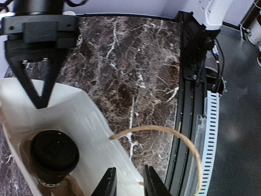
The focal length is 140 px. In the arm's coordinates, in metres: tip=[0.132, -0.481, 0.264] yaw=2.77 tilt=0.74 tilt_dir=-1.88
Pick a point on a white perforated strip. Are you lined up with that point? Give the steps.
White perforated strip: pixel (212, 123)
Going straight down, the gripper lands at: (135, 152)
Error right in the picture: about 0.212 m
Error up in the picture: about 0.060 m
Picture right, in the arm's axes = (cos(yaw), sin(yaw)) = (cos(2.77), sin(2.77)) = (-0.932, 0.363)
Picture up, in the arm's axes = (-sin(yaw), cos(yaw)) = (-0.363, -0.932)
Move = error right * picture right + error up * picture up = 0.212 * (-0.932, 0.363) + 0.060 * (-0.363, -0.932) = (-0.219, 0.021) m
Target = tip + move = (0.132, -0.481) + (-0.219, 0.021) = (-0.087, -0.460) m
Length of the move = sqrt((-0.219)^2 + 0.021^2) = 0.220 m
Lined up (within 0.02 m)? 0.220 >= 0.02, so no
